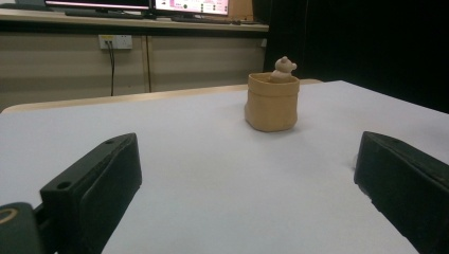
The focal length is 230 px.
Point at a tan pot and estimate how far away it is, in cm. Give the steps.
Position in the image: (271, 103)
Edges: (248, 101), (297, 104)
Size in the image = sqrt((297 - 248)^2 + (104 - 101)^2) = 49 px
True size ≈ 7.4 cm
Depth = focal length * true size / size in the image = 230 * 7.4 / 49 = 34.7 cm
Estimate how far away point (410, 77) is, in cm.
84.1
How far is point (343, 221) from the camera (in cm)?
20.8
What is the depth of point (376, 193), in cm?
7.8
